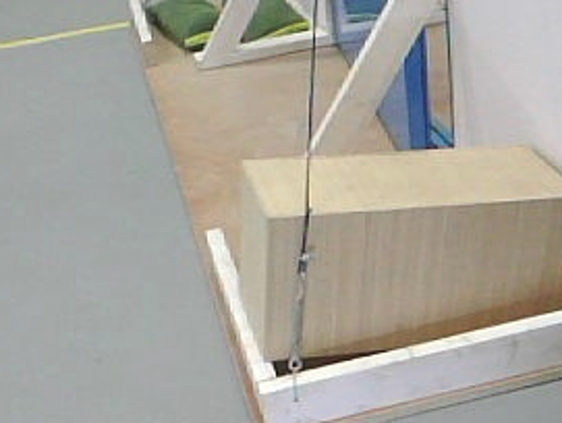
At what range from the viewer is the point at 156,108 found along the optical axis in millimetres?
2819

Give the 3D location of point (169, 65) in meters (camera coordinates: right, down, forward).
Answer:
(-0.335, -0.435, 3.078)

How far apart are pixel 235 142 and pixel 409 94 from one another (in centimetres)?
54.9

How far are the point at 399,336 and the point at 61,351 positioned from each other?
616 millimetres

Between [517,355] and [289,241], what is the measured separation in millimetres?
387

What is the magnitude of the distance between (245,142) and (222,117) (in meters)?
0.194

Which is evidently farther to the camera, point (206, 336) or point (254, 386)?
point (206, 336)

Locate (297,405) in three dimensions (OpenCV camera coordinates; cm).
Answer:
(2.3, 28.2, 148.1)

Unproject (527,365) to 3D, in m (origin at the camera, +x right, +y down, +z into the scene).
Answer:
(0.367, 0.232, 1.537)

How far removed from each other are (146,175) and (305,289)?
1026 millimetres

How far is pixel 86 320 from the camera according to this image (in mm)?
1885

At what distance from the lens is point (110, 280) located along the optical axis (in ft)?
6.555

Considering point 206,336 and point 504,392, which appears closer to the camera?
point 504,392

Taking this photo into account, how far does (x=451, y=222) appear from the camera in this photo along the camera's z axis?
1490 mm

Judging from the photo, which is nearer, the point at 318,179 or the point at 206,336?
the point at 318,179

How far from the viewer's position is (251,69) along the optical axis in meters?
2.940

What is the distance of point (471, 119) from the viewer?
196.9 centimetres

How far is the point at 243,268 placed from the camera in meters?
1.633

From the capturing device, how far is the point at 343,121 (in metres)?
1.997

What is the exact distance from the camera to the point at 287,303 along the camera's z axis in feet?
4.887

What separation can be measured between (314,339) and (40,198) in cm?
108.5
